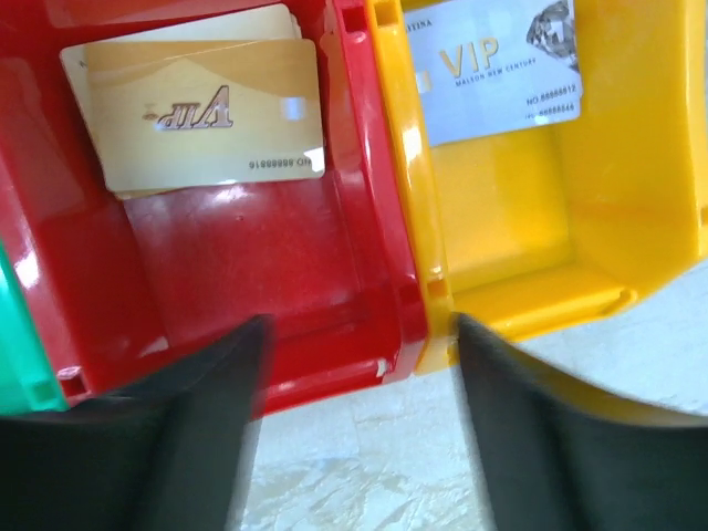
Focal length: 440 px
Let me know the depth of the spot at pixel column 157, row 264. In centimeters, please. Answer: 20.4 centimeters.
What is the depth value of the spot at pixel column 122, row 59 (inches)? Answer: 6.3 inches.
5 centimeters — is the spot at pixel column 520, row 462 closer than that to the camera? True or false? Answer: False.
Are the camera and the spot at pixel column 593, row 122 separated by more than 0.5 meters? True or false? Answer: False.
